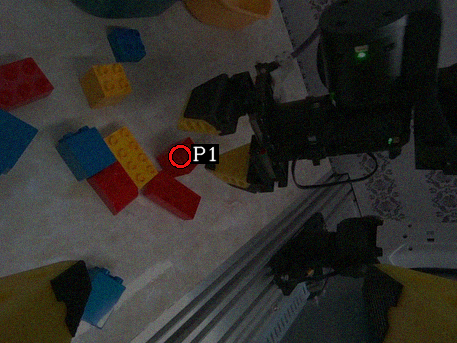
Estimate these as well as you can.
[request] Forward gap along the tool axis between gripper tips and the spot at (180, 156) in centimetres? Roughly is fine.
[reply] 23 centimetres
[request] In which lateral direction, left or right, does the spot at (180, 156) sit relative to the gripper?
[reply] left
